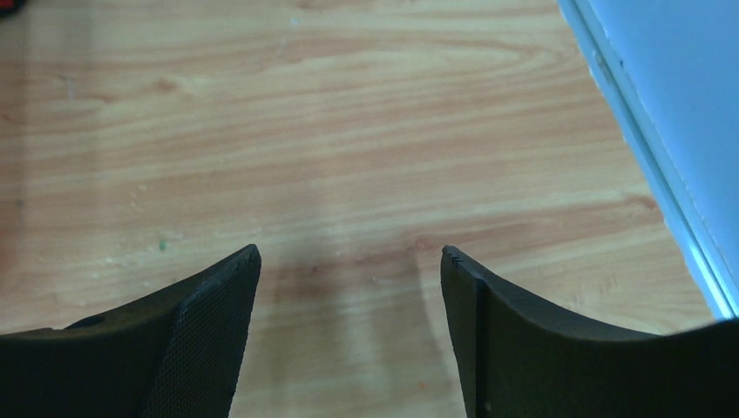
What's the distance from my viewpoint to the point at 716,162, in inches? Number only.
10.4
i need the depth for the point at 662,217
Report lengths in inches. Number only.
8.4
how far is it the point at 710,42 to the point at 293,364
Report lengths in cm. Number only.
33.5
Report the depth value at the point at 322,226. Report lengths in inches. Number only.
7.3
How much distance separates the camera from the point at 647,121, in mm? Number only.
297
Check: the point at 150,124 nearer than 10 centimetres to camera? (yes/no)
no
